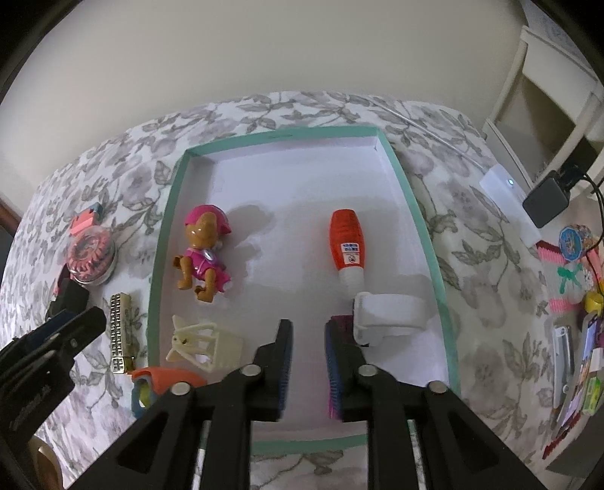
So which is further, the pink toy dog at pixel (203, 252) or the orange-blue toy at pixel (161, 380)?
The pink toy dog.
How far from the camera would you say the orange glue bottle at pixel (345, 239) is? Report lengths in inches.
About 7.1 inches.
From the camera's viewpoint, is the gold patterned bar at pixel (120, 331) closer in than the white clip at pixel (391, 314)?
Nope.
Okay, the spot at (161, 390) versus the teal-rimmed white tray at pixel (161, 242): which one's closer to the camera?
The spot at (161, 390).
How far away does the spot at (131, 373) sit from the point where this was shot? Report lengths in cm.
About 15.5 centimeters.
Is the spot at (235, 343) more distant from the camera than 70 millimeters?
Yep.
